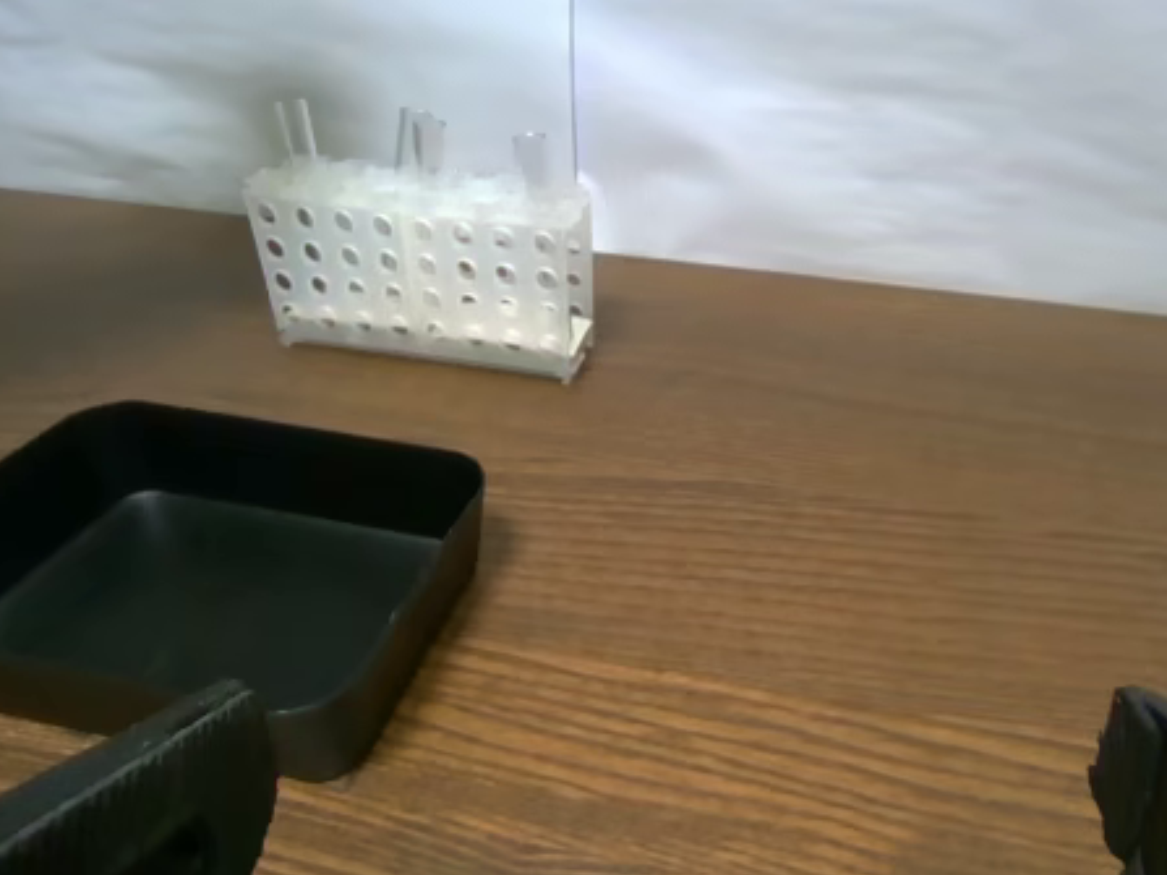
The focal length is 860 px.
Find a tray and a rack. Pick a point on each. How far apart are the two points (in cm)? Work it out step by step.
Tray: at (416, 612), depth ~ 28.1 cm
Rack: at (419, 272), depth ~ 44.1 cm
Gap in the image plane ~ 15.8 cm
Depth gap = 44.1 - 28.1 = 16.0 cm
Straight-line distance = sqrt(gap in the image plane**2 + depth gap**2) = sqrt(15.8**2 + 16.0**2) = 22.5 cm
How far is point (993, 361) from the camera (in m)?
0.514
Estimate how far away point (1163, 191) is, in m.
0.536
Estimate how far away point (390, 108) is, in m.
0.592
